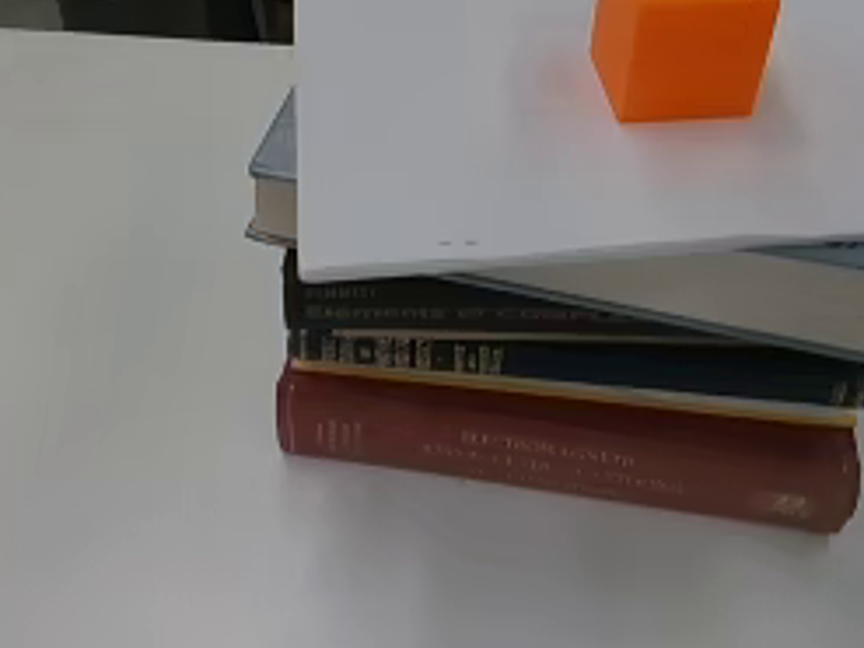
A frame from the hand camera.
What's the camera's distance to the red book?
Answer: The camera is 42.4 cm from the red book.
